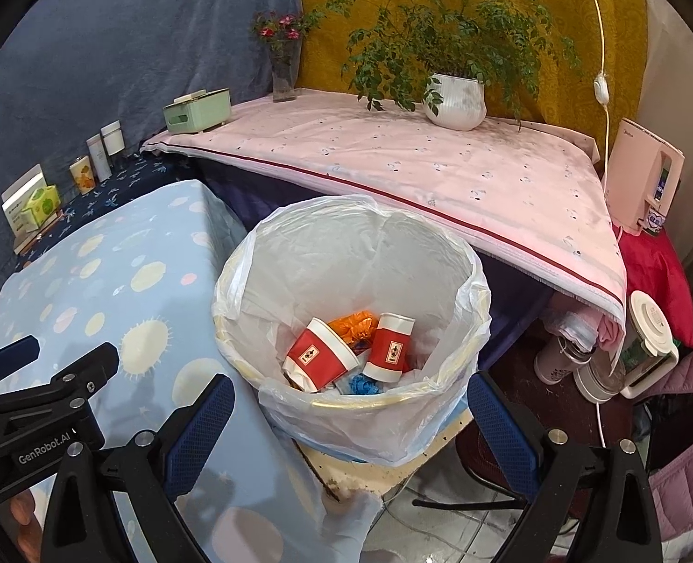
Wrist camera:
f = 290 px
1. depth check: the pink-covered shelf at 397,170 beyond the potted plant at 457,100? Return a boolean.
false
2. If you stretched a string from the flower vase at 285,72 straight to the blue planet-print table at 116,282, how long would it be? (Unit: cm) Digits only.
106.3
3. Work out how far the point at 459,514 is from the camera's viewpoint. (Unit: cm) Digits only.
61.3
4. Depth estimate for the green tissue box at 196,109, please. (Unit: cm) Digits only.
61.0
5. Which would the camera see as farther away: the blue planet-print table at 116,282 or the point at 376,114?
point at 376,114
